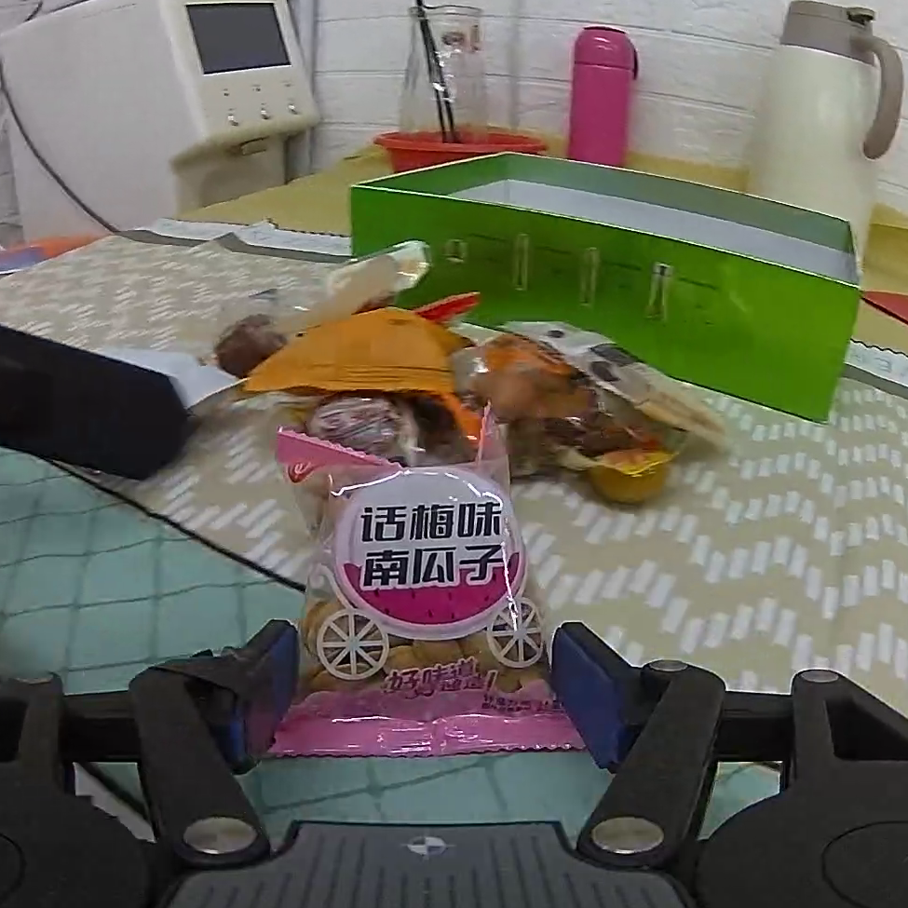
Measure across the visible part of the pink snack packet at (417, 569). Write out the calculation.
True size ≈ 6.1 cm
Opposite edges: (412, 468), (427, 754)
Size in the image = √((427 - 412)² + (754 - 468)²) = 286 px
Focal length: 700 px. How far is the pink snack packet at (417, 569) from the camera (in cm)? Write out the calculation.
Depth = focal length × true size / size in the image = 700 × 6.1 / 286 = 14.9 cm
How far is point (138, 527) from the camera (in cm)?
22.2
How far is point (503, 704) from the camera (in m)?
0.140
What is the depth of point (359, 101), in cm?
83.0
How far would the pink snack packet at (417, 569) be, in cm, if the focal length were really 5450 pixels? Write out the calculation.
Depth = focal length × true size / size in the image = 5450 × 6.1 / 286 = 116.2 cm
